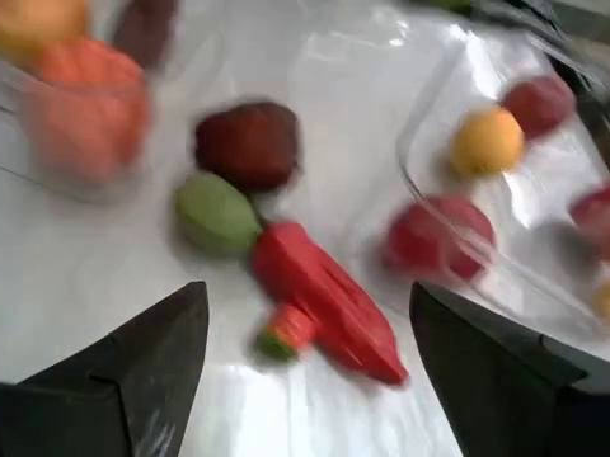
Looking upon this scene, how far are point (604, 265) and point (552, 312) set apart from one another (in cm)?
7.3

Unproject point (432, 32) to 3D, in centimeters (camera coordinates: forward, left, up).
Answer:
(51.9, -15.5, 24.1)

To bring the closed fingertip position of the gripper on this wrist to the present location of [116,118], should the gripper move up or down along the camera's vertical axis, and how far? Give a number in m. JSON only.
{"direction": "up", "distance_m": 0.078}

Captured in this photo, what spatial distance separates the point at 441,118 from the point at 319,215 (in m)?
0.20

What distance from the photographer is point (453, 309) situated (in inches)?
3.53

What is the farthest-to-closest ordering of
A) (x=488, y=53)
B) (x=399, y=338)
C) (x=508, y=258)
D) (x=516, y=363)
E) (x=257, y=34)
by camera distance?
(x=488, y=53) > (x=257, y=34) > (x=508, y=258) > (x=399, y=338) > (x=516, y=363)

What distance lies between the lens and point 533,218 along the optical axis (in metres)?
0.40

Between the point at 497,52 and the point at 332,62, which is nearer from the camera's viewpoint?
the point at 332,62

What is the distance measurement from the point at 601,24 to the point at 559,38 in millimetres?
3291

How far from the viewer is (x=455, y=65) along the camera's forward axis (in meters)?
0.49

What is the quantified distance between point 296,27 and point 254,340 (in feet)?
1.09

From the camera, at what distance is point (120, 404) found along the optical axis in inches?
2.23

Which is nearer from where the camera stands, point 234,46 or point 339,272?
point 339,272

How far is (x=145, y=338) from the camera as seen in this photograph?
0.07 m

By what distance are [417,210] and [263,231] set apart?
4.07 inches

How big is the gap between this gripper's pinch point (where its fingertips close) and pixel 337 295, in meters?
0.15

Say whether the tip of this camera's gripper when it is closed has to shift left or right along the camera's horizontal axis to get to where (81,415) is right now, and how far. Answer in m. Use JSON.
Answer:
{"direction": "left", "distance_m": 0.028}

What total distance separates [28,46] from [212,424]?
0.25 m

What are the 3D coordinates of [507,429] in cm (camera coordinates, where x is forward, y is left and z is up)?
(7.2, -3.4, -3.4)

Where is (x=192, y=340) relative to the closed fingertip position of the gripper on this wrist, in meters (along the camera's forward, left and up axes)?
(-0.021, 0.026, -0.006)

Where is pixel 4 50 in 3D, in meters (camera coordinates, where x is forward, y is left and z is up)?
(0.236, 0.184, 0.109)

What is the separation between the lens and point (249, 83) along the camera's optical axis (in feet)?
1.19

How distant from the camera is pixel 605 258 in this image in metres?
0.36

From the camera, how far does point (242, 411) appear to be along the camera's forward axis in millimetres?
227

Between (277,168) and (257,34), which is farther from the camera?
(257,34)

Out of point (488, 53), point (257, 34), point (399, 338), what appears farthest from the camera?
point (488, 53)

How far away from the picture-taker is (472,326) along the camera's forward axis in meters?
0.08
